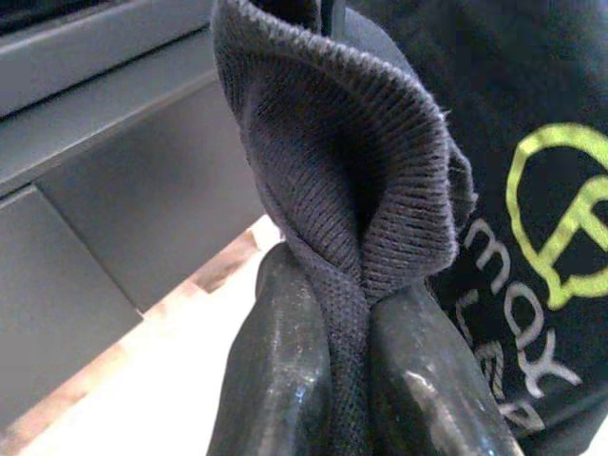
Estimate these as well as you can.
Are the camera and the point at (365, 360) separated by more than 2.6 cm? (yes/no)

yes

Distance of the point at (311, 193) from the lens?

about 6.7 cm

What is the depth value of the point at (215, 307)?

about 93.0 cm

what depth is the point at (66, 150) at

about 47.8 cm

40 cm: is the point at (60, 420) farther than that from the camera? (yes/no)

yes

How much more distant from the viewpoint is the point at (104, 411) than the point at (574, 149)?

about 64.0 cm

